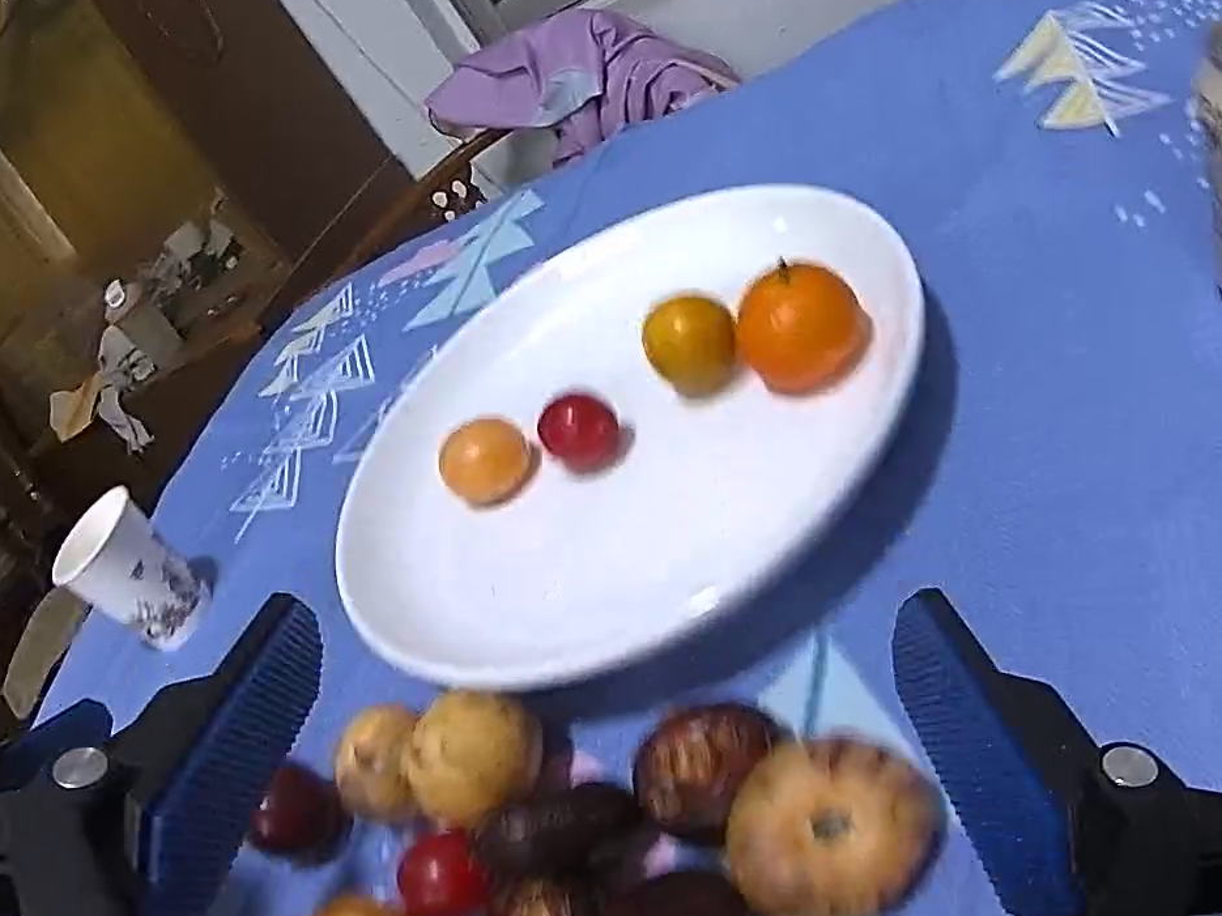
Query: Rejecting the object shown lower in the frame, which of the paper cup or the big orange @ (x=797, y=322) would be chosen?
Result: the big orange
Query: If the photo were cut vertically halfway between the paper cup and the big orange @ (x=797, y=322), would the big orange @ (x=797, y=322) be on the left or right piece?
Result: right
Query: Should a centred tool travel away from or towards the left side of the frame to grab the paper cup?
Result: towards
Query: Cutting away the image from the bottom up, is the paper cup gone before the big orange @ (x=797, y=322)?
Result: yes
